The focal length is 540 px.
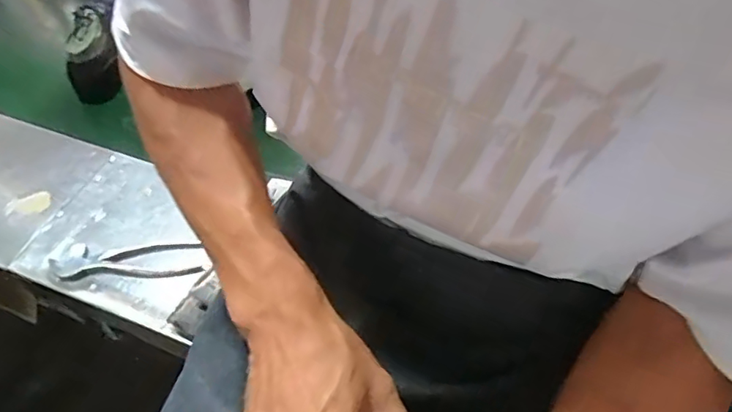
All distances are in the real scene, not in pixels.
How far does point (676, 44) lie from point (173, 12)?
28.5cm

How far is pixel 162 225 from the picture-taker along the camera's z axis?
734mm

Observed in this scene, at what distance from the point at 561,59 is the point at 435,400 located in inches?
11.45

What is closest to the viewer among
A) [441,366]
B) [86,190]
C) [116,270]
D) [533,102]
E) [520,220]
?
[533,102]

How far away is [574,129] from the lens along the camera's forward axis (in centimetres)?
28.3

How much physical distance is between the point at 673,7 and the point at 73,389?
57.57 inches

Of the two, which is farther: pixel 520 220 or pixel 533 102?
pixel 520 220

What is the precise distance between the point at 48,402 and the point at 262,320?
120.6 centimetres

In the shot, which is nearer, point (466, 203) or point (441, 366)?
point (466, 203)

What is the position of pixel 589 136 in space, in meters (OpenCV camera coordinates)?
(0.115, -0.036, 0.282)

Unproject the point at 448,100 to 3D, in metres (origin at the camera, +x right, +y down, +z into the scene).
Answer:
(0.044, -0.057, 0.294)

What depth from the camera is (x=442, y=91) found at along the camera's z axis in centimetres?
29.1

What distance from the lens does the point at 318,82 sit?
13.56 inches

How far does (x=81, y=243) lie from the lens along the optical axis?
27.76 inches

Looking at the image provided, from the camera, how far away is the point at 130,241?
71.6 cm

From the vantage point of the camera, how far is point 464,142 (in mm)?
313

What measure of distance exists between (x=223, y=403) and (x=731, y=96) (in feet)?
1.37

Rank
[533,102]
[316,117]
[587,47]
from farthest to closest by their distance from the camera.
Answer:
[316,117], [533,102], [587,47]

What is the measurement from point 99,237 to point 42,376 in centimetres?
80.0

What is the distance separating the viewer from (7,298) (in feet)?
4.23

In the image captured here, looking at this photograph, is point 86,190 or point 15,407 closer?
point 86,190

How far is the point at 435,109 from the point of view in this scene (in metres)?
0.30

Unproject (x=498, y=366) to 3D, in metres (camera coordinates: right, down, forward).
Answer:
(0.108, 0.131, 0.445)
